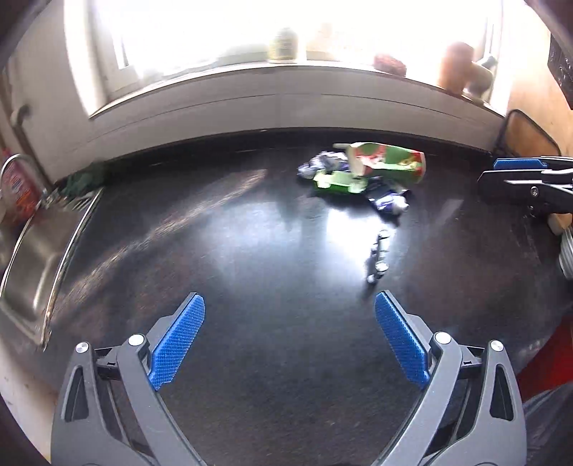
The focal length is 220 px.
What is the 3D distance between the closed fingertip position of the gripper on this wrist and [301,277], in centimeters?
12.7

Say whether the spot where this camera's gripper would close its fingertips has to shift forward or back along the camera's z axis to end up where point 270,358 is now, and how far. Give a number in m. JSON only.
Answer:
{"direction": "forward", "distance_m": 0.066}

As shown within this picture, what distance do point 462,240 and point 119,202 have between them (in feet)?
2.12

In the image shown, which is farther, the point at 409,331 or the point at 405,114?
the point at 405,114

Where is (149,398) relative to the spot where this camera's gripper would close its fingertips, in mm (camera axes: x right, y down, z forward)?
(-39, 13, -91)

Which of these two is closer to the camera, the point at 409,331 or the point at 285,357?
the point at 409,331

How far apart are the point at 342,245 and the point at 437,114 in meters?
0.41

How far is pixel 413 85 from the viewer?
0.32 meters

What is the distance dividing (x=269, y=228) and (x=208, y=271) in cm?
10.0

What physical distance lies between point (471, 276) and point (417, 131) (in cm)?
35.0

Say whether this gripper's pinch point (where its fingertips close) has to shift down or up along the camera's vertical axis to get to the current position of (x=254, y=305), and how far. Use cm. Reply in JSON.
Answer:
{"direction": "down", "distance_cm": 4.6}

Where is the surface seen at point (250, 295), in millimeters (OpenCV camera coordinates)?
(-42, 71, 241)

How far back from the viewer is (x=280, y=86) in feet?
1.13

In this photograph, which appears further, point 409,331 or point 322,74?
point 322,74

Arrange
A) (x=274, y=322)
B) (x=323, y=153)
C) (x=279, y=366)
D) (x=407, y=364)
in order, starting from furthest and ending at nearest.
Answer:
(x=323, y=153)
(x=274, y=322)
(x=279, y=366)
(x=407, y=364)

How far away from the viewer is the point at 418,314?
21.6cm

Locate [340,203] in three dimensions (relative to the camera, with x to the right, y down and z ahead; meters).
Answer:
(0.081, -0.044, 0.329)

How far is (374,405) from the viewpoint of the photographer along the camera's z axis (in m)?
0.16

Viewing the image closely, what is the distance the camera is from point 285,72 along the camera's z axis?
32.0 centimetres

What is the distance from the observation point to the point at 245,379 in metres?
0.18

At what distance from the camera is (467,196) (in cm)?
34.7

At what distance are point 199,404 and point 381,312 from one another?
0.660 feet

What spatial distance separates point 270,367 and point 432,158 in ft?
1.78

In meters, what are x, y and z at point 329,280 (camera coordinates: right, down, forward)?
(0.049, 0.056, 0.251)

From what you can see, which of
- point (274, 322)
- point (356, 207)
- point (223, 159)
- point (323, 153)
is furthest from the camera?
point (223, 159)

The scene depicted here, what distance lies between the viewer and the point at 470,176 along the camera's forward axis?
39.7cm

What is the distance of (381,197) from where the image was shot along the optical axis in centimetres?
32.2
